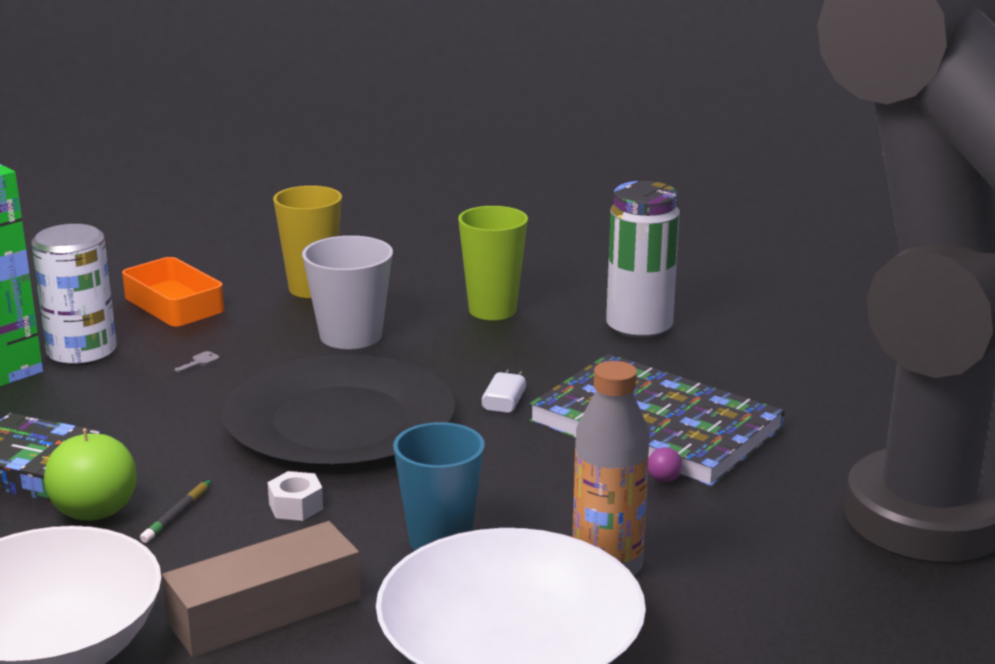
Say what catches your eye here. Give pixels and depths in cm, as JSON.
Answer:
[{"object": "ball", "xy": [665, 464], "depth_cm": 123.6}, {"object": "cup", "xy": [350, 290], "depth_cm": 144.2}]

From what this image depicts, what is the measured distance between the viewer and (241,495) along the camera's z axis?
1.231 meters

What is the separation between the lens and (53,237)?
141.2 centimetres

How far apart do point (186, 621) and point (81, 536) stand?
0.389 feet

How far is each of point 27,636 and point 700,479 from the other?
21.31 inches

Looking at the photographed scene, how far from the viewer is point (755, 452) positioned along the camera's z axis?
1298mm

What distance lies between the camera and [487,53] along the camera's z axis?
2.486 m

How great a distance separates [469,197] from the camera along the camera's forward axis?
6.121ft

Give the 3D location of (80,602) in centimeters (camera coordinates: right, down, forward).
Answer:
(-29.8, 19.4, 108.3)

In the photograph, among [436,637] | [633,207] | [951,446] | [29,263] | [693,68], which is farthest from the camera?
[693,68]

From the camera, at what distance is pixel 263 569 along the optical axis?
3.493 feet

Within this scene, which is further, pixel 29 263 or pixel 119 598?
pixel 29 263

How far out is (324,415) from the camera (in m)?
1.347

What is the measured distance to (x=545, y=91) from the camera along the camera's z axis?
2287mm

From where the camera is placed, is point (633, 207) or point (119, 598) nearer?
point (119, 598)

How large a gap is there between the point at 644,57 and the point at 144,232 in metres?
1.018

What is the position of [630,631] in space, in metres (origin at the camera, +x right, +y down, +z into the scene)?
(0.090, 0.201, 1.018)

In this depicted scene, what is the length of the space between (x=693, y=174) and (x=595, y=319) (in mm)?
472
